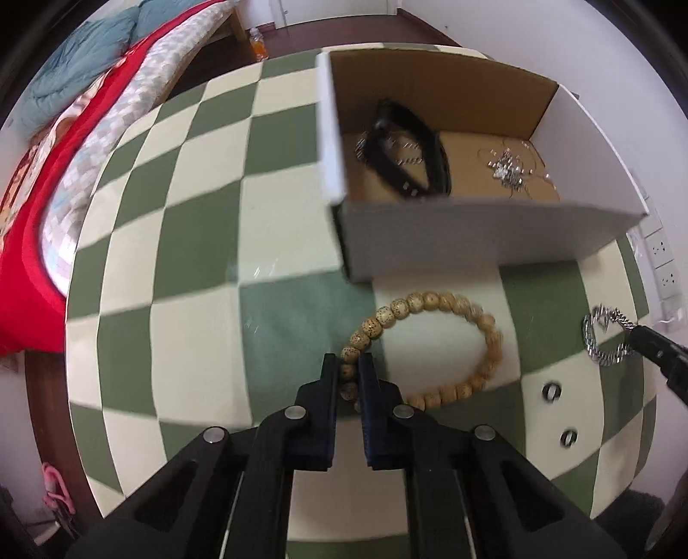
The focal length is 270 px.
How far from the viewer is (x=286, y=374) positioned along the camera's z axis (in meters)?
0.13

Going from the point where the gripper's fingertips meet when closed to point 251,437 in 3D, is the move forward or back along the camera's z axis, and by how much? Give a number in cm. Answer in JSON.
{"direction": "back", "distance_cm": 6.8}

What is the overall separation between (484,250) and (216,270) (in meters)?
0.15

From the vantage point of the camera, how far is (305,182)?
0.538 ft

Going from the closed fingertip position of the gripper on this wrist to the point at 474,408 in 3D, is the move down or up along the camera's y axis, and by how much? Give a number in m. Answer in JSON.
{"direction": "down", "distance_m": 0.028}

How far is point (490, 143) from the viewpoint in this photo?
0.17 metres

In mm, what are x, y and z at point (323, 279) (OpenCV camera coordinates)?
(-13, -6, 145)

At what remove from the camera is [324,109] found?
0.09 metres

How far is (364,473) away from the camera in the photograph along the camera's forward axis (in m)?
0.12

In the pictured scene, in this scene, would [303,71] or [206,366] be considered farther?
[303,71]

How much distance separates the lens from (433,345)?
131mm

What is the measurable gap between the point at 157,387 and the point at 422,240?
18.0 cm

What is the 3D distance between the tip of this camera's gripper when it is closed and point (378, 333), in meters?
0.02

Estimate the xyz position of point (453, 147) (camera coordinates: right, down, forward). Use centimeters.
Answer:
(8.0, -10.8, 16.5)

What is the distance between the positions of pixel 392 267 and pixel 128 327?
0.625 ft

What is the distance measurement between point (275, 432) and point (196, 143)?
251 millimetres

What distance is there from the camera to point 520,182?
0.15 m

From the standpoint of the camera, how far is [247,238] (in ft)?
0.51

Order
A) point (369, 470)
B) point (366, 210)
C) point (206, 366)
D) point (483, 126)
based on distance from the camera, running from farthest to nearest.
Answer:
point (483, 126), point (206, 366), point (369, 470), point (366, 210)

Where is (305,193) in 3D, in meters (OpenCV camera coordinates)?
(-0.026, -0.064, 0.162)

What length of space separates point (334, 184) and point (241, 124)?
0.620ft

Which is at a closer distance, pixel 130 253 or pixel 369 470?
pixel 369 470

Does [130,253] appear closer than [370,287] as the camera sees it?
No

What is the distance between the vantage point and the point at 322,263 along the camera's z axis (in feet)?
0.48

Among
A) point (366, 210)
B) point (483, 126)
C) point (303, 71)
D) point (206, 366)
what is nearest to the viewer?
point (366, 210)

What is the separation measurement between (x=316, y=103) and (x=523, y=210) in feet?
0.65

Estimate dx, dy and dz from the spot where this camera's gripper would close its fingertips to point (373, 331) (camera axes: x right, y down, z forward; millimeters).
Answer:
(14, -14, 1)
